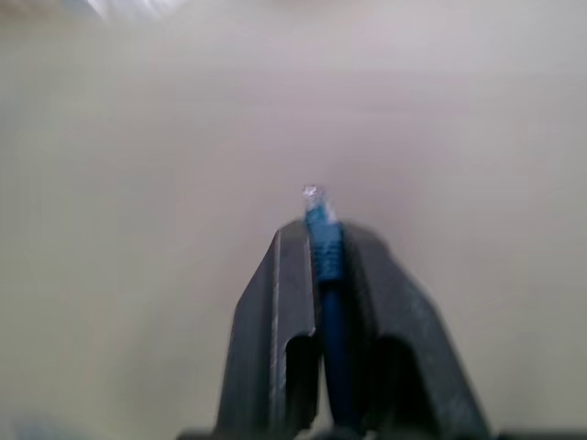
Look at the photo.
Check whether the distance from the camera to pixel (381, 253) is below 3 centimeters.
Nope
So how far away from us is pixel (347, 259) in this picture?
About 7.7 centimeters
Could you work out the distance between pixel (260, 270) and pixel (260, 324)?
About 1.3 centimeters
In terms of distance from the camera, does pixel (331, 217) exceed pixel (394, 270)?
Yep
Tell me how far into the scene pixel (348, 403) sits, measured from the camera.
About 6.7 centimeters
